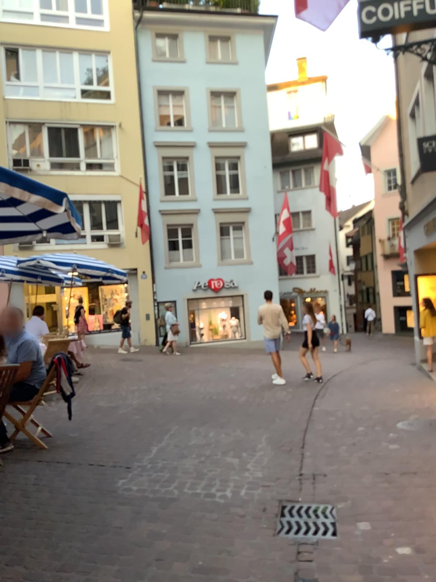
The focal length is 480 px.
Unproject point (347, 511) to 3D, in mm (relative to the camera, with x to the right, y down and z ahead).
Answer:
(847, 1472, 3104)

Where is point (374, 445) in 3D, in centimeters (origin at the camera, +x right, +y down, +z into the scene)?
(142, 144, 429)

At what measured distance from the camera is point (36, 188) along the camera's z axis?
2.73 m

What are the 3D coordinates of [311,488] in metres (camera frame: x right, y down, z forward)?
(0.69, 1.49, 3.50)

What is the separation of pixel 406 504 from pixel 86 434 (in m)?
3.10

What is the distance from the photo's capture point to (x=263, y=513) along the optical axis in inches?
123

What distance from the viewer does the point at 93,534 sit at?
285 cm

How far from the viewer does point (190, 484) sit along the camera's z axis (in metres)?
3.60

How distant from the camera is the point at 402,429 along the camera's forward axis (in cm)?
464

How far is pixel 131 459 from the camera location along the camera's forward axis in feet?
13.6

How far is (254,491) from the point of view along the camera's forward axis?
3.48m

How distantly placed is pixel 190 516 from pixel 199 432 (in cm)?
180

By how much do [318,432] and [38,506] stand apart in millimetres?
2715

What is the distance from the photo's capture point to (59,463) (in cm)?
402

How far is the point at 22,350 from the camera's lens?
4551 millimetres
